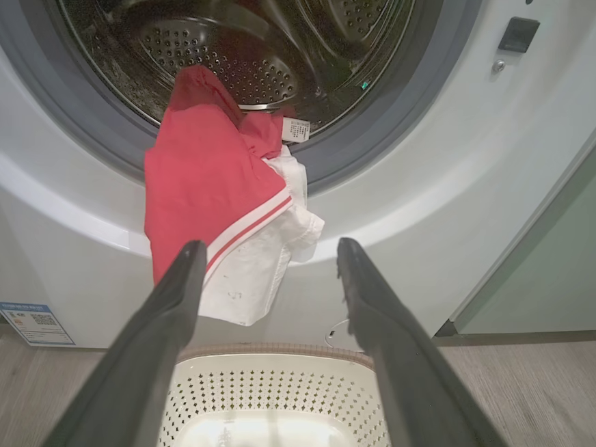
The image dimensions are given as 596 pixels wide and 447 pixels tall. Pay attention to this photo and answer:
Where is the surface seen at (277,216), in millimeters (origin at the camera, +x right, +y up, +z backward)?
(-19, 7, -298)

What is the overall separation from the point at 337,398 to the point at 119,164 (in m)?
0.39

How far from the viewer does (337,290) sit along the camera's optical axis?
41.2 cm

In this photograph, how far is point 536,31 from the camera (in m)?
0.23

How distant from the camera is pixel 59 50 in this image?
23.8 centimetres

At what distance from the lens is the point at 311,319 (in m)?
0.46

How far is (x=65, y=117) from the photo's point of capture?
0.25m

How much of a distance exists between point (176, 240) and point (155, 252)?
0.85 inches

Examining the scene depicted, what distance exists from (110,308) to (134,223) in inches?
5.98

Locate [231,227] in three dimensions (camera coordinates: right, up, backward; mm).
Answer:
(-59, -3, -293)

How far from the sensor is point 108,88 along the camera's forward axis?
0.30 meters

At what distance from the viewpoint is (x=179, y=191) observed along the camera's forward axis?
0.916 feet

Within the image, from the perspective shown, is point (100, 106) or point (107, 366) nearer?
point (107, 366)

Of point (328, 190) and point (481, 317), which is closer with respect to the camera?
point (328, 190)

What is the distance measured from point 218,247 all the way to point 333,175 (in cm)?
12.3

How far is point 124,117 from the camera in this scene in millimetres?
302

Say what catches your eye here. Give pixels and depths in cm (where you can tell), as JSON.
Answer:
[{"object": "drum", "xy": [229, 48]}, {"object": "clothes", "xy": [201, 183], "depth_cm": 28.2}]

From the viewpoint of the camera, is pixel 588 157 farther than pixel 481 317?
No
